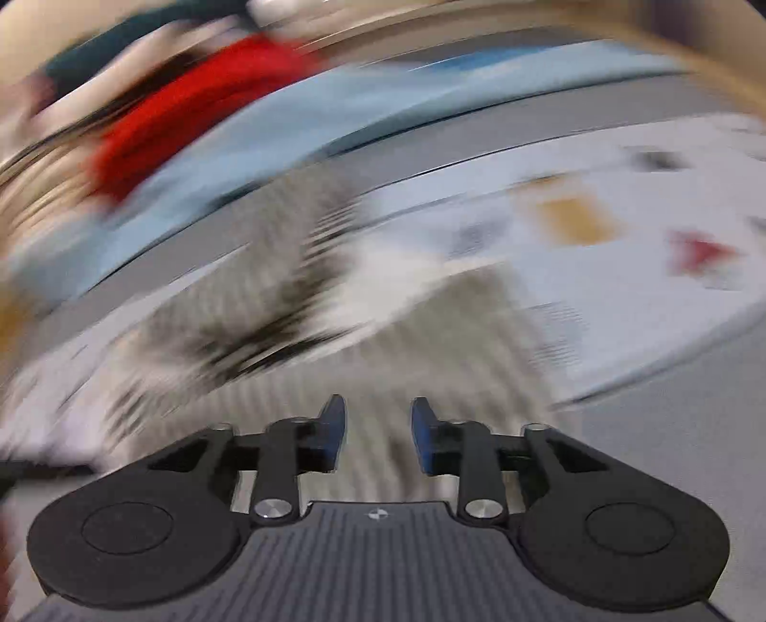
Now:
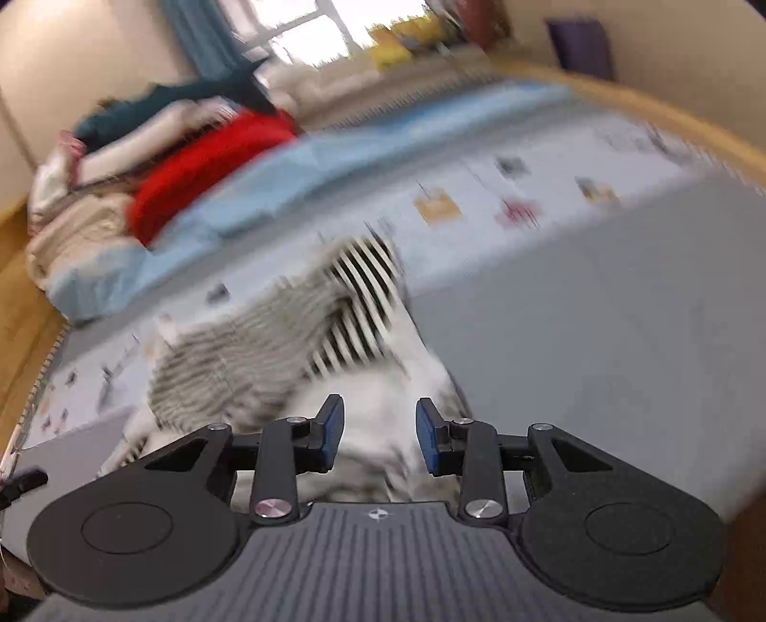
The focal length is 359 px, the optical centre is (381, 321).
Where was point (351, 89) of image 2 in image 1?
[380, 22]
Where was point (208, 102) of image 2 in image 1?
[197, 26]
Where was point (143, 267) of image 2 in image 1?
[103, 247]
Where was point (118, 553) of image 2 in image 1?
on the gripper
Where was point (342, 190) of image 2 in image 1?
[380, 148]
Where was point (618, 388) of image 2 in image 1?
out of view
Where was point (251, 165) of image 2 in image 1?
[245, 106]
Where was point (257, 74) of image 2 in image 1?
out of view
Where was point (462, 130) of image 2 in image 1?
[547, 86]
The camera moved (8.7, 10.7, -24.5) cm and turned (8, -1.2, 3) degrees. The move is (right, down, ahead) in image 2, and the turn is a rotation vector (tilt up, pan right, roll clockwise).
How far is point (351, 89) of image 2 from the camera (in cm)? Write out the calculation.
In image 1: (380, 22)
Lens distortion: too large to triangulate
Depth ≈ 118.2 cm
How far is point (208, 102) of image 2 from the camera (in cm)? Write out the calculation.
In image 1: (197, 26)
Lens distortion: too large to triangulate
Depth ≈ 90.5 cm
